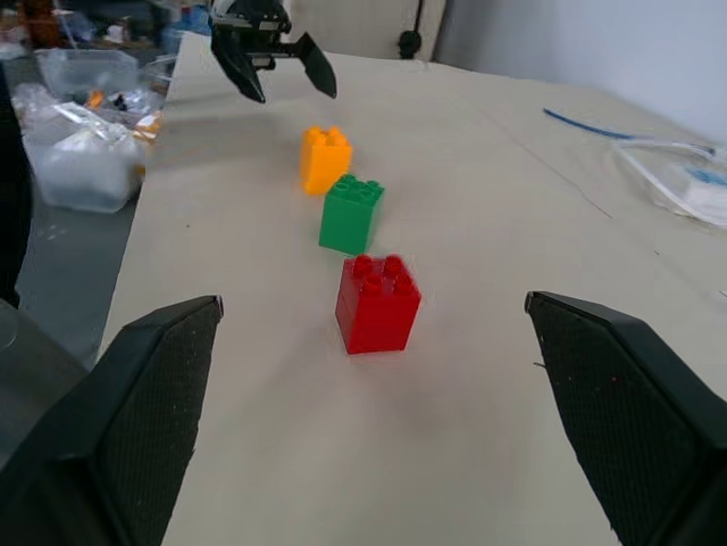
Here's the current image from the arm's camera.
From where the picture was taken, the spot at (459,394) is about 21.2 cm away.
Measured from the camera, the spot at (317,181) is 33.8 cm away.
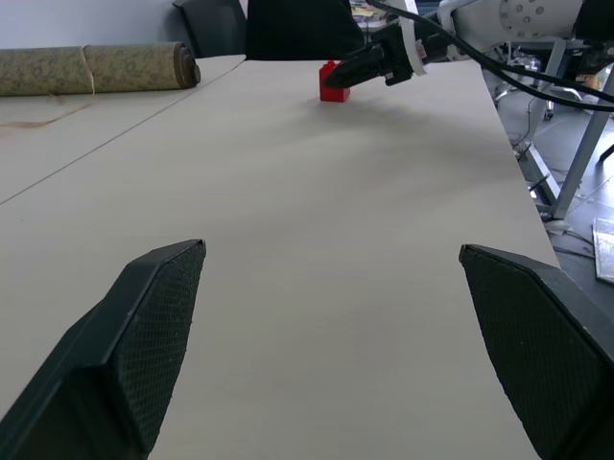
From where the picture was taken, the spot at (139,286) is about 6.9 cm away.
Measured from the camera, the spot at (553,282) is 7.1 cm away.
